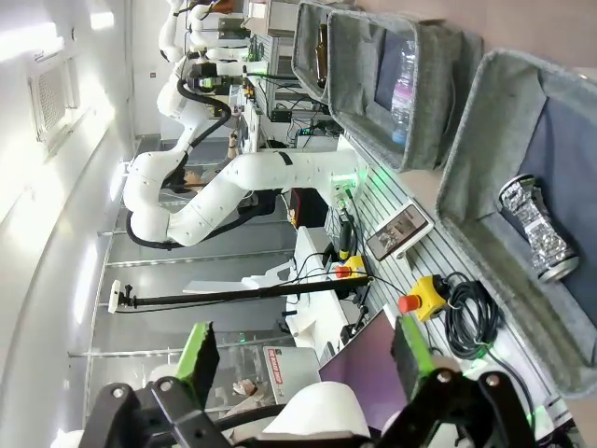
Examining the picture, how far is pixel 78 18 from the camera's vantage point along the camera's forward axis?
2418 mm

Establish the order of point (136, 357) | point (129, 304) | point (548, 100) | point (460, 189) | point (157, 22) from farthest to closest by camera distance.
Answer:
point (157, 22) → point (136, 357) → point (129, 304) → point (460, 189) → point (548, 100)

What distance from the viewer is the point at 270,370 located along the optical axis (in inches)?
44.70

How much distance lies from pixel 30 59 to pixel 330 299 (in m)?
2.679

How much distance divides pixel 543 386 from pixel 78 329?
136.43 inches

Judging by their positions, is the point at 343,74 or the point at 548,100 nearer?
the point at 548,100

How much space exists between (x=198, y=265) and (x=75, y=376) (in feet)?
6.177

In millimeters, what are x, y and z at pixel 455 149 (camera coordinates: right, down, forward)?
(176, -90, 340)

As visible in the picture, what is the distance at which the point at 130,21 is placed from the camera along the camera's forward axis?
380.2 centimetres

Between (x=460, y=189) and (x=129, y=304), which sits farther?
(x=129, y=304)

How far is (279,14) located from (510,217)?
107.21 inches

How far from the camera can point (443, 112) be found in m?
0.404

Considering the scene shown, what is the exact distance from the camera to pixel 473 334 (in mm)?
571

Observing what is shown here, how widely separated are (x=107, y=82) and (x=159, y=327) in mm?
3105

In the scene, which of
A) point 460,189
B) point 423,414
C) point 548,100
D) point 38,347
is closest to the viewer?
point 423,414

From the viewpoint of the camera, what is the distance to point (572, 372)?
0.219m

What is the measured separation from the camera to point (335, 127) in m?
2.346

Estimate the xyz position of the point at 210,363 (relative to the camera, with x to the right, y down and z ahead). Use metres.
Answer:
(-0.034, 0.052, 0.122)

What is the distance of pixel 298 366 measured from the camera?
117.2 centimetres

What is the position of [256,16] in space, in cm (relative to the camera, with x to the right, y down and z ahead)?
(-27.5, -140.7, 188.8)

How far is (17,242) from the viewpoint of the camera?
177.1cm

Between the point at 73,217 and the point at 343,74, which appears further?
the point at 73,217

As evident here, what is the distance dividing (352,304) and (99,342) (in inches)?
110.42
